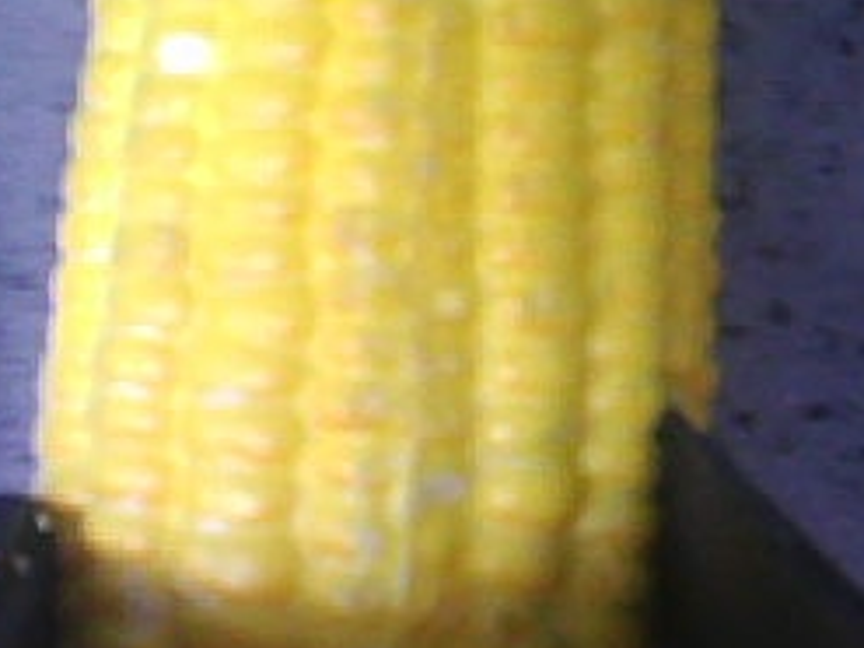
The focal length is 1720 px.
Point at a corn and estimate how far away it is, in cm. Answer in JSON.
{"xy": [397, 190], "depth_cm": 10.6}
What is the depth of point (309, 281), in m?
0.105
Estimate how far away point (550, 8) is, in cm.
11.0
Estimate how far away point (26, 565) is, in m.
0.099
